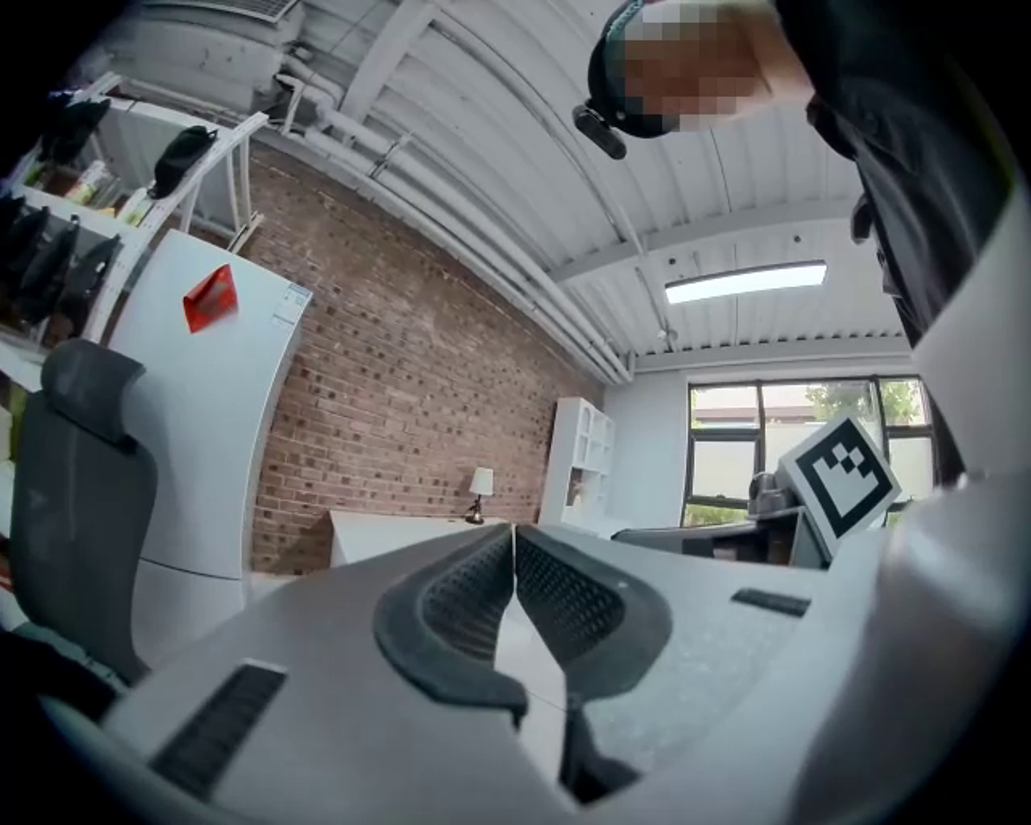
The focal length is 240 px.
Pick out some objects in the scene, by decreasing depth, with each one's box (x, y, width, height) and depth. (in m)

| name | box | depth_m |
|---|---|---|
| white cabinet | [540, 398, 80, 139] | 2.458 |
| white table lamp | [466, 467, 27, 58] | 1.586 |
| white cabinet | [330, 511, 148, 56] | 0.833 |

